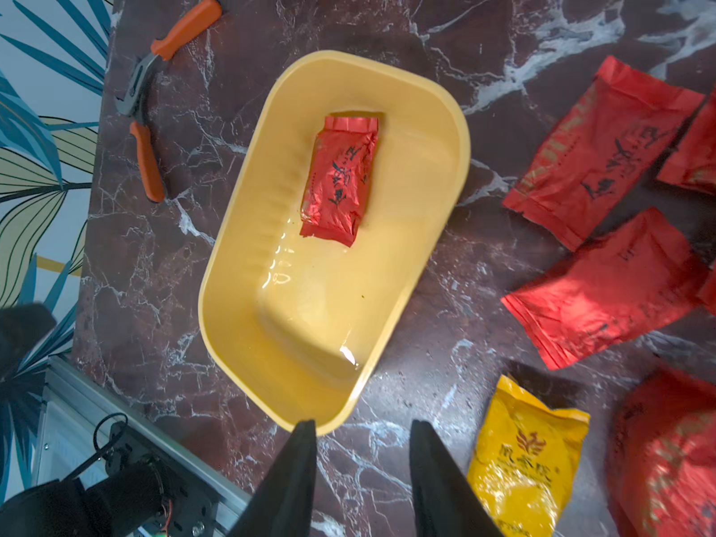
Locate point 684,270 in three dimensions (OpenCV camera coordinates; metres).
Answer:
(0.186, 0.001, 0.170)

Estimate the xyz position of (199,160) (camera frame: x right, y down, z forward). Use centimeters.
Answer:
(-18.9, -12.0, 36.1)

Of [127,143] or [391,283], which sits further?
[127,143]

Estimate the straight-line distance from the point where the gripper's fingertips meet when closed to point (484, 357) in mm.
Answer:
165

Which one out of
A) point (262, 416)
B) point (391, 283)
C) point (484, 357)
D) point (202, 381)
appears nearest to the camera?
point (484, 357)

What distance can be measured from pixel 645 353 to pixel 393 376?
0.561 ft

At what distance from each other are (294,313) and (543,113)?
0.841 feet

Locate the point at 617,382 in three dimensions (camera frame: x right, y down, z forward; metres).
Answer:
(0.171, 0.070, 0.198)

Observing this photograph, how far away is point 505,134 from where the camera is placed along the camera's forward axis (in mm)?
223

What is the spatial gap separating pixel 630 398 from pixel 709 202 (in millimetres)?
120

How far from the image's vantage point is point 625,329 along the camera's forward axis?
0.174m

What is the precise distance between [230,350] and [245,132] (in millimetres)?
215

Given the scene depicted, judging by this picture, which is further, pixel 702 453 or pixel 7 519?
pixel 7 519

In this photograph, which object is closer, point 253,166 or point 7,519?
point 253,166

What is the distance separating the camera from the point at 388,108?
0.797 ft

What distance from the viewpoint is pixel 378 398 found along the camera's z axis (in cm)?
26.6

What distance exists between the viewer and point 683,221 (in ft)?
0.598

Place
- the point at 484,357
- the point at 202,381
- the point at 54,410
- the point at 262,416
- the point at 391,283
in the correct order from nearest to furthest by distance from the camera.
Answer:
the point at 484,357, the point at 391,283, the point at 262,416, the point at 202,381, the point at 54,410

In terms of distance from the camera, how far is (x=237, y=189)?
0.801 feet

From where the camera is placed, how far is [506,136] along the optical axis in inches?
8.76

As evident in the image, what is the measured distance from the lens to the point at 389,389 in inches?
10.30

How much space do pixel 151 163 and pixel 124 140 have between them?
9.5cm

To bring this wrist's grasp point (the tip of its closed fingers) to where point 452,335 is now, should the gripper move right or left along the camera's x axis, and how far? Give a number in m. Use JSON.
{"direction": "right", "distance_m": 0.073}

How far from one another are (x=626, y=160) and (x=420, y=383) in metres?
0.195

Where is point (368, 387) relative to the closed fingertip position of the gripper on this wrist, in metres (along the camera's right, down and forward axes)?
(0.008, 0.049, 0.174)

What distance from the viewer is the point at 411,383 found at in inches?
9.97

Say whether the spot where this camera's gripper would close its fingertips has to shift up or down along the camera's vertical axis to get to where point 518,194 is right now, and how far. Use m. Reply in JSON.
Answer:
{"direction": "up", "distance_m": 0.096}
